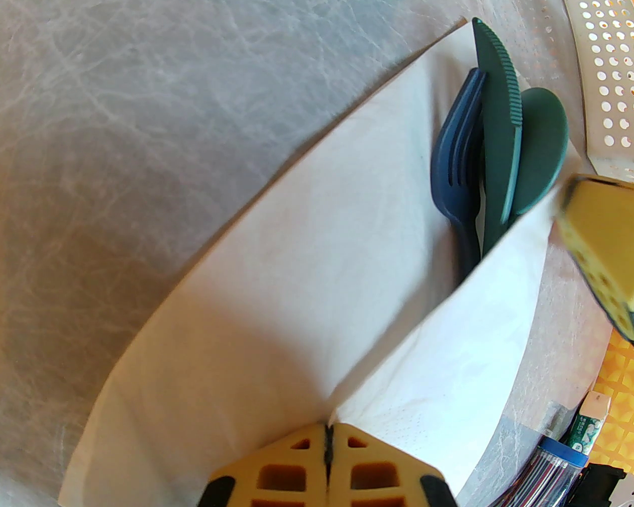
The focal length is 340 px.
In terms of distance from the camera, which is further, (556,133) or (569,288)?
(569,288)

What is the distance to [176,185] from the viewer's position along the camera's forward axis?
61mm

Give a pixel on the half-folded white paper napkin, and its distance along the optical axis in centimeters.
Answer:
(306, 277), 7.9 centimeters

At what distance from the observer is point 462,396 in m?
0.118

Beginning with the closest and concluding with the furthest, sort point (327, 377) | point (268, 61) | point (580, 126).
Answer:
1. point (268, 61)
2. point (327, 377)
3. point (580, 126)

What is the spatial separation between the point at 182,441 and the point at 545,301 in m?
0.193

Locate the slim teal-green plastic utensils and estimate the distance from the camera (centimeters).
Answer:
(502, 146), 8.0 centimeters

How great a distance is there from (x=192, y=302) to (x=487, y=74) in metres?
0.100

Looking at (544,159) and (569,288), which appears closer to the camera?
(544,159)

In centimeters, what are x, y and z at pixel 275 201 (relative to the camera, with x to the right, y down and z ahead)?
(-0.9, -1.1, 7.2)

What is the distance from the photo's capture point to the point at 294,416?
0.084 meters

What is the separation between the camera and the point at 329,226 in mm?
79

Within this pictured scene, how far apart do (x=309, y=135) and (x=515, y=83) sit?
6.1cm

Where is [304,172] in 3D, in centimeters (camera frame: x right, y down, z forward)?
(-0.3, -1.8, 7.4)

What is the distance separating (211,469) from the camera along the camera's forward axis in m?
0.073

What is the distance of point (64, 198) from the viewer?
49 mm

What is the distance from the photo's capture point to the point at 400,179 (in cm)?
8.8

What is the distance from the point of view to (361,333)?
0.295 feet

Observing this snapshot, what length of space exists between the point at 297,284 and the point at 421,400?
0.065m
